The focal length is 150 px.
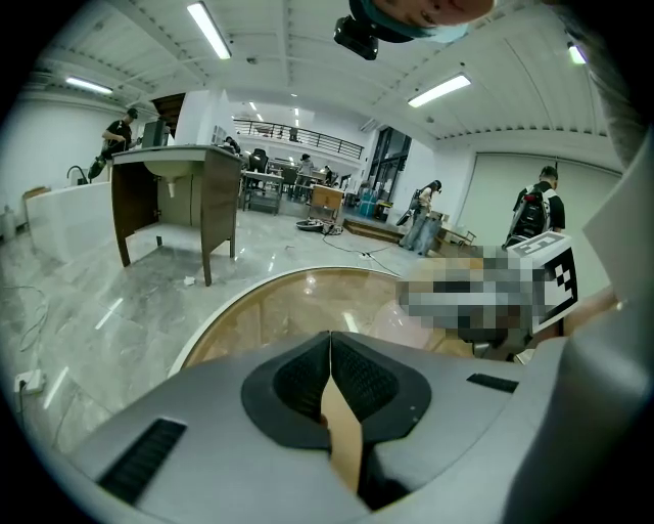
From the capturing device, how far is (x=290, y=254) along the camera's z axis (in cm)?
151.7

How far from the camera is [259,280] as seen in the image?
39.08 inches

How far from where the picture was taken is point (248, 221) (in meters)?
2.232

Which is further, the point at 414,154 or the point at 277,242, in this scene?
the point at 414,154

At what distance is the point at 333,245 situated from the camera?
2.133 meters

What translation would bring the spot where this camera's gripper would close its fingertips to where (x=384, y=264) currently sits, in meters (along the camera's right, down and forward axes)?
(0.720, 0.053, 1.795)

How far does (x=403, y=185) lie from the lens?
4.451m

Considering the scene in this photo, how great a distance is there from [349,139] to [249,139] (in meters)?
4.182

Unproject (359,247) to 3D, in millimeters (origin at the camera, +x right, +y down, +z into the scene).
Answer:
(487, -143, 2367)

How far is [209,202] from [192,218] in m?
0.565

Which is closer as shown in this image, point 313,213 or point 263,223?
point 263,223

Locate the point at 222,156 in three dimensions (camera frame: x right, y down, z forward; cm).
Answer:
(-55.0, -52.2, 62.7)

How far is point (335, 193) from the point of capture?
305.1cm

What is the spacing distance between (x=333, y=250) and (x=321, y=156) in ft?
18.059

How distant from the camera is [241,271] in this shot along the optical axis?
102.8 centimetres

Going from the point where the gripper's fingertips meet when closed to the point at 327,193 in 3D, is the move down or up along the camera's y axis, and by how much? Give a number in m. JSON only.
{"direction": "up", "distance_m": 1.337}

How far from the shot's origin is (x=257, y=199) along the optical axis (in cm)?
317.6

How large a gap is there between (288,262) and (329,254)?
0.573 meters

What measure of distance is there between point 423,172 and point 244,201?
4648 millimetres

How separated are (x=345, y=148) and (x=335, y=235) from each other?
195.41 inches

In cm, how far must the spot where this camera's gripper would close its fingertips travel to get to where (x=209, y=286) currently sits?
100.4

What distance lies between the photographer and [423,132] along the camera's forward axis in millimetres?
2890

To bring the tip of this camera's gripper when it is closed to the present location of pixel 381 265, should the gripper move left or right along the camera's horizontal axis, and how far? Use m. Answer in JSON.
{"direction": "right", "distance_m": 0.660}

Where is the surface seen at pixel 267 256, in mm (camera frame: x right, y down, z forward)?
(-548, 1, 1340)

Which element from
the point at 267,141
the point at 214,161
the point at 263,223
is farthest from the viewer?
the point at 267,141

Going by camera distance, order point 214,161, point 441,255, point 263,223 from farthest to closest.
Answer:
point 441,255
point 263,223
point 214,161
